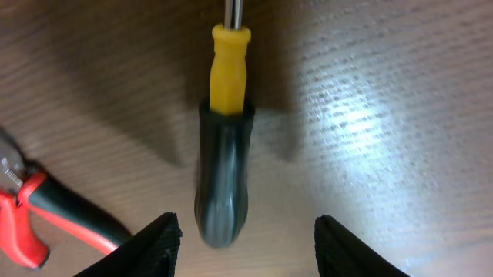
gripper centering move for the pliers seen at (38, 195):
left by 9.3 centimetres, up by 0.1 centimetres
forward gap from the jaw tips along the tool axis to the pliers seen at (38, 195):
1.7 centimetres
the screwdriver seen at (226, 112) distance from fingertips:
4.7 centimetres
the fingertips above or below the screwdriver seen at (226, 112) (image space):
below
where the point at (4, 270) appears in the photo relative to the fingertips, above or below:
below
